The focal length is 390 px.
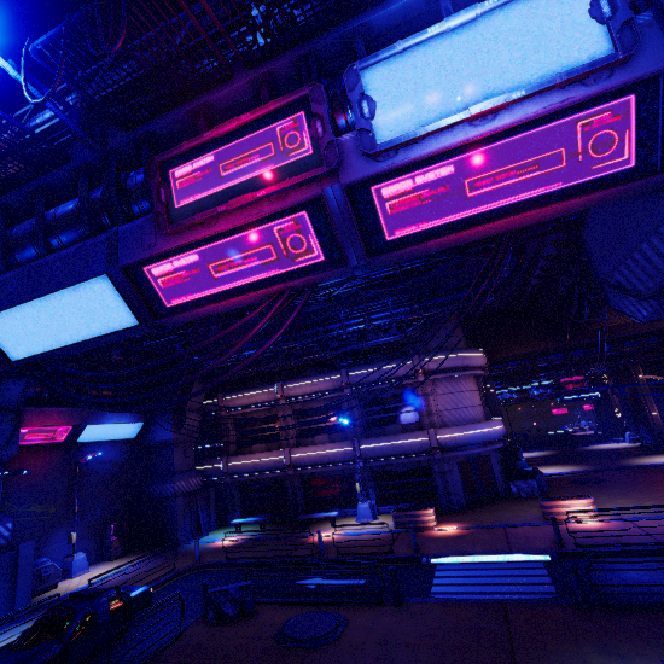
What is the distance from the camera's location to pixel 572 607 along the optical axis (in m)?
11.1

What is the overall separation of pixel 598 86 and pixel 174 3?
2350 inches

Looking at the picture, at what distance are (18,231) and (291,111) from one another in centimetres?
815

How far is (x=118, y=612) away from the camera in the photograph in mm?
12276

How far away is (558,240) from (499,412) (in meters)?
17.0

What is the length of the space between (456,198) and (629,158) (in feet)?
8.00

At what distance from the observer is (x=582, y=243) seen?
402 inches

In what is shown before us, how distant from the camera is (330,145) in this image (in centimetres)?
629

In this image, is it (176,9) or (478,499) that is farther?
(176,9)

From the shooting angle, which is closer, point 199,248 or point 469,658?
point 199,248

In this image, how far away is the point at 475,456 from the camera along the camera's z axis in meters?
25.2

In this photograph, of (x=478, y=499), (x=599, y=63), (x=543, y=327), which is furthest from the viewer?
(x=543, y=327)

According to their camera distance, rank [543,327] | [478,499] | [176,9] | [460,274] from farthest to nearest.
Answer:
[176,9] → [543,327] → [478,499] → [460,274]

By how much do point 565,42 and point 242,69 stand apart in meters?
5.64

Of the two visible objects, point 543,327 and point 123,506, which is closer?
point 123,506

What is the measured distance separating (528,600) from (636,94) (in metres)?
12.8

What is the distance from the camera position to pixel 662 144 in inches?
227

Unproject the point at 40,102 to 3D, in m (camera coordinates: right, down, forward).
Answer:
(-4.58, -3.62, 5.68)

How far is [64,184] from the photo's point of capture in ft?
30.4

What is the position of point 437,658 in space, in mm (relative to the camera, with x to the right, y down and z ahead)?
(2457, 7684, 9590)

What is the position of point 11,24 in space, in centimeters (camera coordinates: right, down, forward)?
(-3513, -3368, 3911)

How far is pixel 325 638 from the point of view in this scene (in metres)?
10.9

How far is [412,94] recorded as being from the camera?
19.5ft
